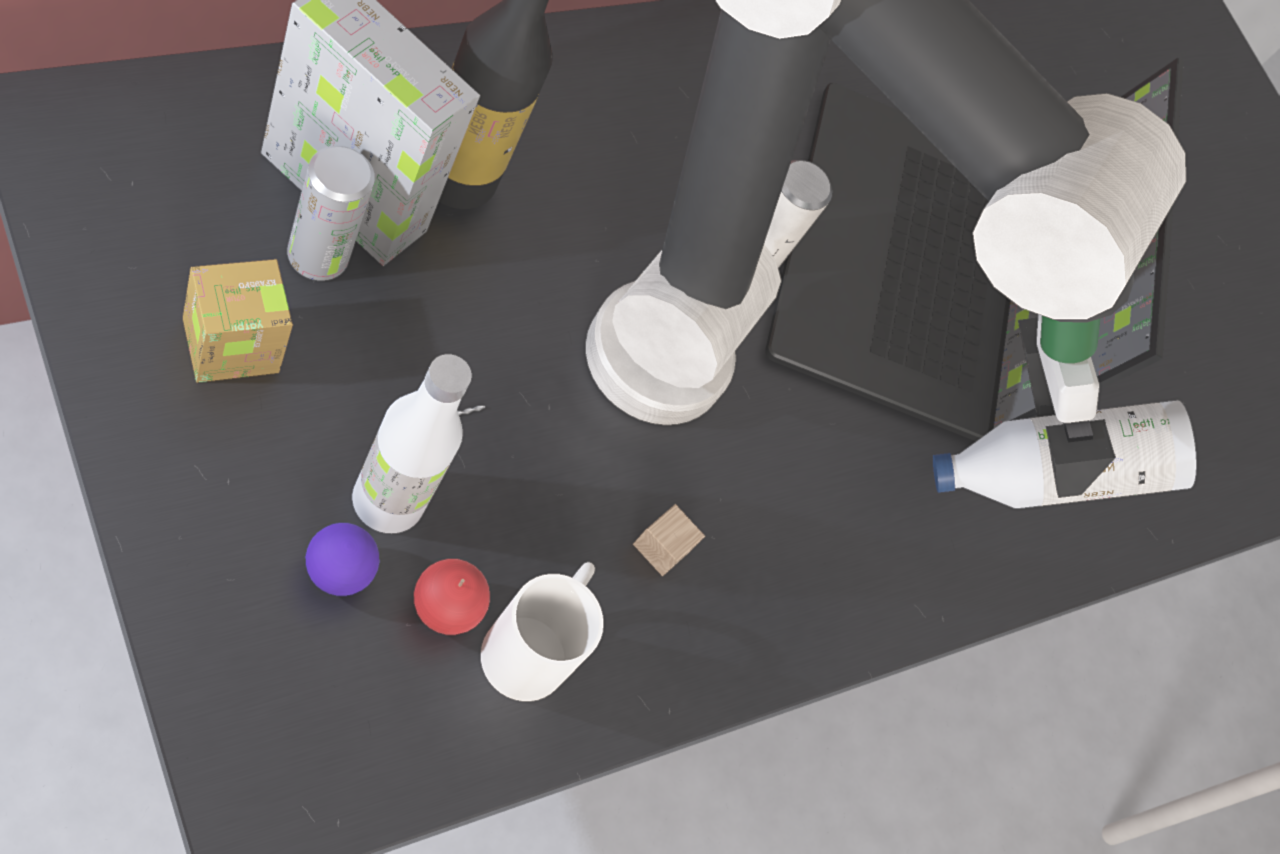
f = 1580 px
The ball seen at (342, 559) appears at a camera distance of 4.0 feet.
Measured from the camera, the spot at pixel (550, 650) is 4.2 feet away.
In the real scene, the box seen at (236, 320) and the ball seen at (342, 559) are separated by 0.7 feet, point to point.
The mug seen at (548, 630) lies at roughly 4.3 feet from the camera.
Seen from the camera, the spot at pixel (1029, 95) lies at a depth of 3.3 feet.
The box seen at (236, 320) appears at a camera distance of 4.1 feet.
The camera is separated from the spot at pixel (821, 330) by 5.0 feet.
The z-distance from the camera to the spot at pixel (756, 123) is 3.7 feet.
